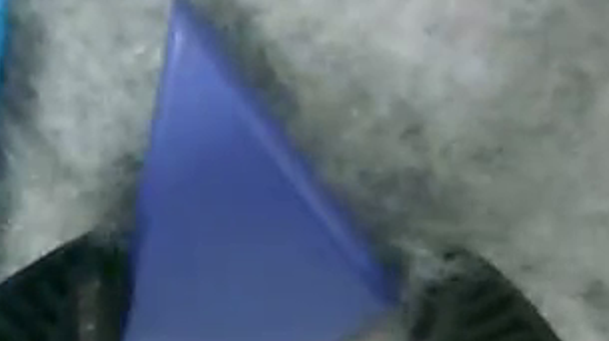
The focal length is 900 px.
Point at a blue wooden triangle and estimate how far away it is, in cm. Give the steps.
Pixel: (254, 274)
Edges: (137, 224), (377, 265)
Span in pixels = sqrt((377 - 137)^2 + (265 - 224)^2) = 243 px
Actual span: about 3.1 cm
Distance from the camera = focal length * actual span / span in pixels = 900 * 3.1 / 243 = 11.5 cm
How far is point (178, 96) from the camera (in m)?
0.102
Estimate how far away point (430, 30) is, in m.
0.102
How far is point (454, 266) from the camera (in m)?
0.113
